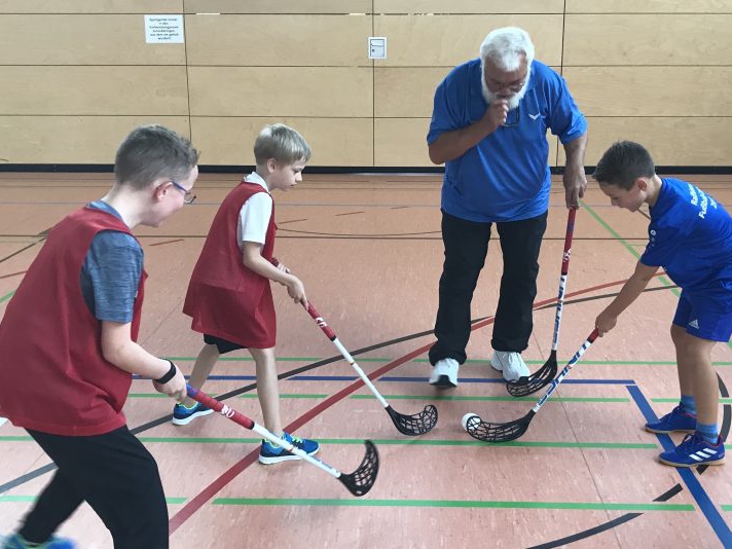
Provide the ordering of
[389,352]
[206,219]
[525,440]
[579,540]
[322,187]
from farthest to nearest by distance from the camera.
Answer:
[322,187] > [206,219] > [389,352] > [525,440] > [579,540]

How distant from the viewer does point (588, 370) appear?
11.2 ft

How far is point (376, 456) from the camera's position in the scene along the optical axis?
2.55 m

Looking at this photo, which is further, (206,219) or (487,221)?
(206,219)

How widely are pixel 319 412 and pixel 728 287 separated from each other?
1634 millimetres

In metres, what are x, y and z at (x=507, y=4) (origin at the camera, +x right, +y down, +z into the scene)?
(1.60, -3.05, 8.28)

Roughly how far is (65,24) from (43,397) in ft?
26.3

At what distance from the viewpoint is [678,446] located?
9.02 ft

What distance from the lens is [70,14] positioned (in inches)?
332

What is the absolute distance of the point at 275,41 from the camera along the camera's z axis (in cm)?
847

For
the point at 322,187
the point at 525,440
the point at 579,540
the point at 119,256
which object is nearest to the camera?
the point at 119,256

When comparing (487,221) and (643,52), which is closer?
(487,221)

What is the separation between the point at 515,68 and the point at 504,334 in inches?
49.1

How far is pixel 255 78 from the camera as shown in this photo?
8.58 metres

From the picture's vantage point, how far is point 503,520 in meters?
2.35

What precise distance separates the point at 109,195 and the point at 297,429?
1.51m

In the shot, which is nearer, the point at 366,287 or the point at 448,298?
the point at 448,298

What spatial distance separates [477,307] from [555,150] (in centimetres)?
484

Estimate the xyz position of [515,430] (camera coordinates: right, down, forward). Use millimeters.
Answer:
(577, 601, 2829)

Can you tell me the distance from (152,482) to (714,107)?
332 inches

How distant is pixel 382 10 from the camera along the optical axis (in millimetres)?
8360

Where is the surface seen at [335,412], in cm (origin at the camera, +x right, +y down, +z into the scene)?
(-13, 58, 307)

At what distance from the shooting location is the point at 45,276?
160cm
